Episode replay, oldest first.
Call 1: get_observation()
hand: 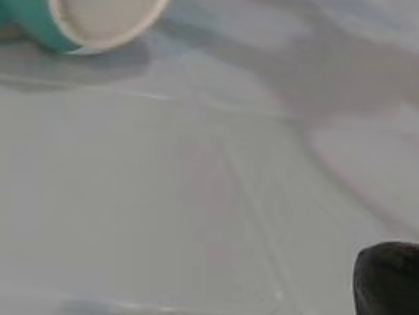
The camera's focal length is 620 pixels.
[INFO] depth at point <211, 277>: 7.4 inches
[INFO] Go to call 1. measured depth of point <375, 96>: 12.0 inches
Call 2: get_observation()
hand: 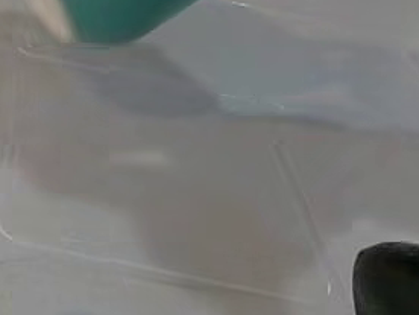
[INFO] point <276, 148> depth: 9.9 inches
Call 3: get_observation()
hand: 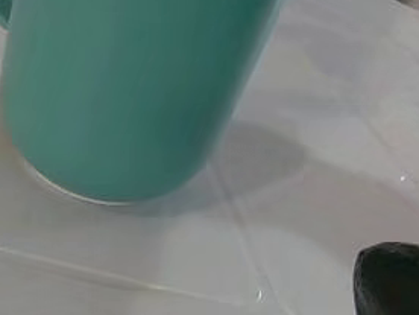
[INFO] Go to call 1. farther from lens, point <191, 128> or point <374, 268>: Point <191, 128>
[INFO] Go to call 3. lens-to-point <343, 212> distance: 10.2 inches
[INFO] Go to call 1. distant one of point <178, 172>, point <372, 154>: Point <372, 154>
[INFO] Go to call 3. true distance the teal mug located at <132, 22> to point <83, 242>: 2.6 inches
